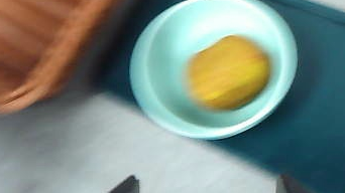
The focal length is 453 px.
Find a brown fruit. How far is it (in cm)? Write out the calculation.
Position in the image: (228, 72)
Edge pixels: (191, 97), (264, 52)
Size in pixels = sqrt((264 - 191)**2 + (97 - 52)**2) = 86 px
Physical size ~ 6.8 cm
Distance from the camera = focal length * physical size / size in pixels = 453 * 6.8 / 86 = 35.8 cm
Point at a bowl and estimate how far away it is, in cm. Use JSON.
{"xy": [167, 57], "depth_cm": 38.4}
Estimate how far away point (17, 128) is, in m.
0.420
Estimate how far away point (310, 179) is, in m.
0.355
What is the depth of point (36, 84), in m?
0.363
